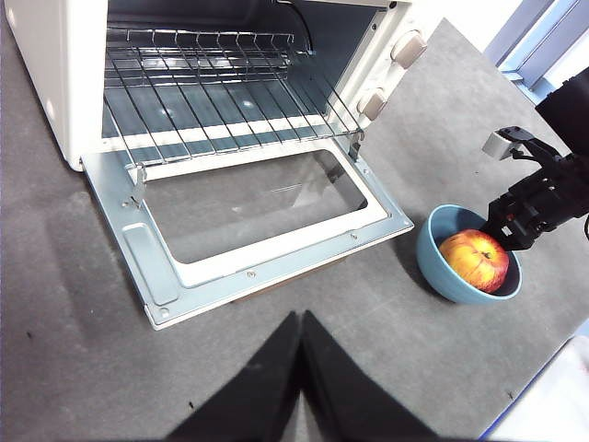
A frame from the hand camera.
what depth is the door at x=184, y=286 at 12.5 in
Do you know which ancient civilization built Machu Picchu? Machu Picchu was built by the Inca in the 15th century.
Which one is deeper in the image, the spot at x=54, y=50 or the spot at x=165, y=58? the spot at x=165, y=58
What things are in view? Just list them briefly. Toaster oven, wire rack, blue bowl, red and yellow fruit, black gripper.
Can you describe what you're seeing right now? I see a white toaster oven with its door open and its wire rack pulled partway out, next to a black gripper reaching into a blue bowl that holds a red and yellow fruit, all on a dark grey surface.
